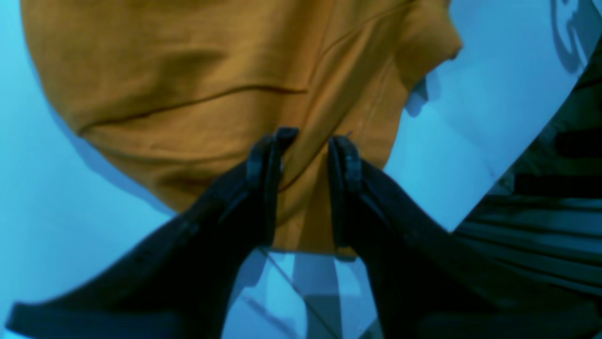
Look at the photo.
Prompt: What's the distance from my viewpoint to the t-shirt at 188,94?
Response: 11.2 centimetres

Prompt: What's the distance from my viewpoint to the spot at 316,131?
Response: 11.8 centimetres

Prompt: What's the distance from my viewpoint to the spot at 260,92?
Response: 11.4 centimetres

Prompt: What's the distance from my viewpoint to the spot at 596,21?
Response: 16.8 centimetres

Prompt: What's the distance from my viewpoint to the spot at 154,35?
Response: 10.7 centimetres

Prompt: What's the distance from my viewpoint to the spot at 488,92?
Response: 14.8 centimetres

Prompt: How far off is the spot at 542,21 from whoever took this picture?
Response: 15.7 centimetres

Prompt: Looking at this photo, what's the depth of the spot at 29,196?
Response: 10.1 centimetres

